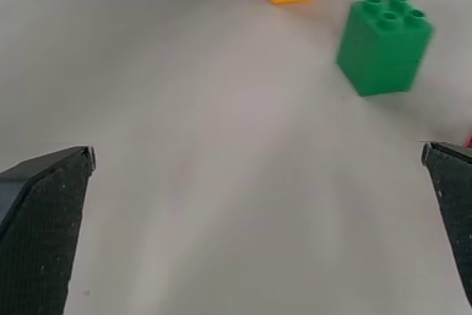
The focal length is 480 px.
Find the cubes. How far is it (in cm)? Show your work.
Position in the image: (384, 45)
Edges: (344, 32), (422, 58)
Span in pixels = √((422 − 344)² + (58 − 32)²) = 82 px
Physical span ≈ 4.0 cm
Depth = focal length × physical span / span in pixels = 480 × 4.0 / 82 = 23.4 cm
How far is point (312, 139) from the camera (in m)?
0.225
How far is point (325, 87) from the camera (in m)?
0.252
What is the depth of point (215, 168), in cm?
20.7
